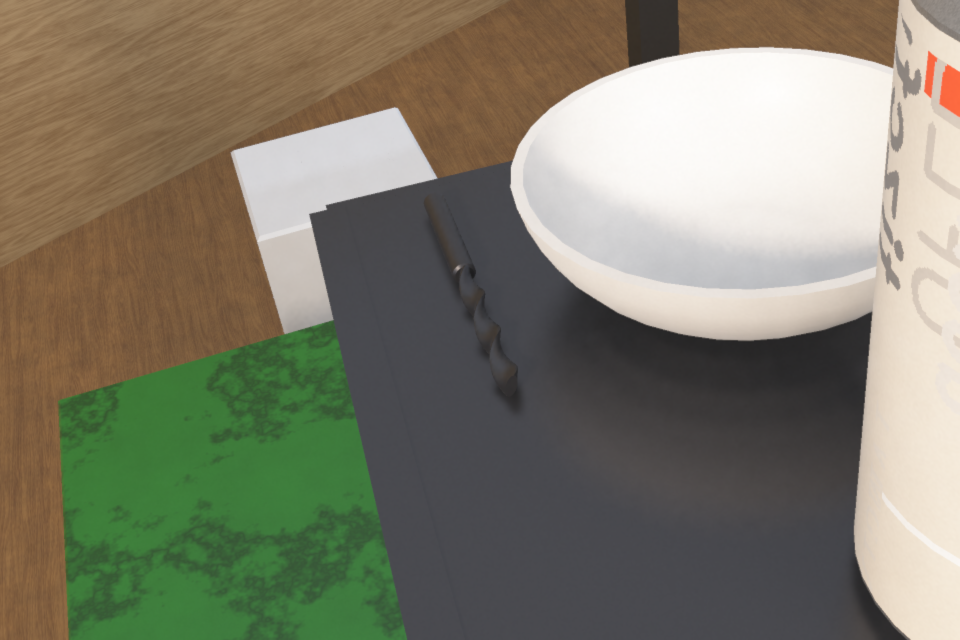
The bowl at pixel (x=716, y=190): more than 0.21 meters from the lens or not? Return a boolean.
True
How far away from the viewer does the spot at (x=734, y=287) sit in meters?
0.299 meters
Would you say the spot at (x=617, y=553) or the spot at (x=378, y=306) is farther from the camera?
The spot at (x=378, y=306)
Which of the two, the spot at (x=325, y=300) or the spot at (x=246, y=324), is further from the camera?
The spot at (x=246, y=324)
